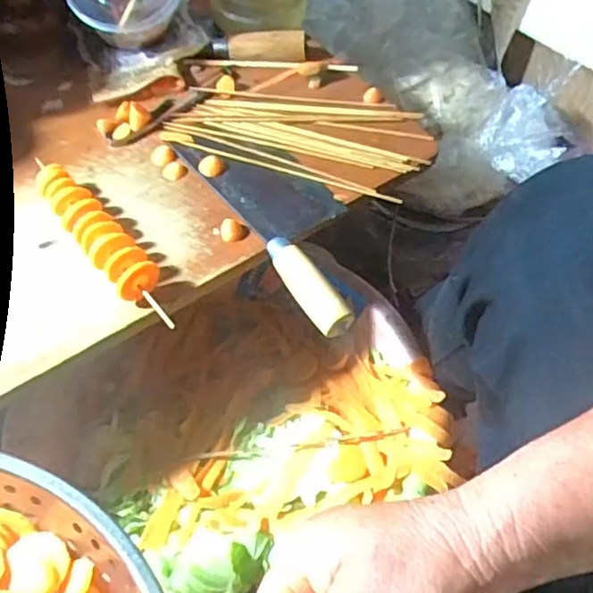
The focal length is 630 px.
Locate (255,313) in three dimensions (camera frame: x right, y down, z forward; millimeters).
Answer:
(-46, 20, 712)

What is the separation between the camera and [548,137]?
792mm

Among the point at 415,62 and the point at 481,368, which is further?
the point at 415,62

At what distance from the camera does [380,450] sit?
0.578 metres

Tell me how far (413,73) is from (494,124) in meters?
0.133

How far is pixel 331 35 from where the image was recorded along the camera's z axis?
808 mm

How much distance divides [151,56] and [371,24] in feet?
1.147

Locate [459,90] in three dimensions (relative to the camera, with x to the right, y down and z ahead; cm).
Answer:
(22.1, -27.9, 84.9)

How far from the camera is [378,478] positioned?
21.85 inches

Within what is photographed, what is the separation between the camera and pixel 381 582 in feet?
0.808

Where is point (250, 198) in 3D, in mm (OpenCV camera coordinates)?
(-43, -91, 583)

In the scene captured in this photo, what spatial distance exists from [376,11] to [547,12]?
0.238m

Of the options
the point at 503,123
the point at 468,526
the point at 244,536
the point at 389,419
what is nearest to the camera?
the point at 468,526

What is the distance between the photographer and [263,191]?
589 mm

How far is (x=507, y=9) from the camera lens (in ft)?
2.931

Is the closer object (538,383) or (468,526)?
(468,526)

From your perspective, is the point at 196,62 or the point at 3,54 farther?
the point at 196,62

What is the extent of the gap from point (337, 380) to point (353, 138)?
250mm

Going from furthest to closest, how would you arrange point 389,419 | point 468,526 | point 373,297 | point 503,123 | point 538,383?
point 503,123
point 373,297
point 389,419
point 538,383
point 468,526

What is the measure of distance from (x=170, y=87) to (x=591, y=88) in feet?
1.947

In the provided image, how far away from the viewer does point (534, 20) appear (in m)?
0.886

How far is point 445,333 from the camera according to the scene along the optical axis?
1.653ft

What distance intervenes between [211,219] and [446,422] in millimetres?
284
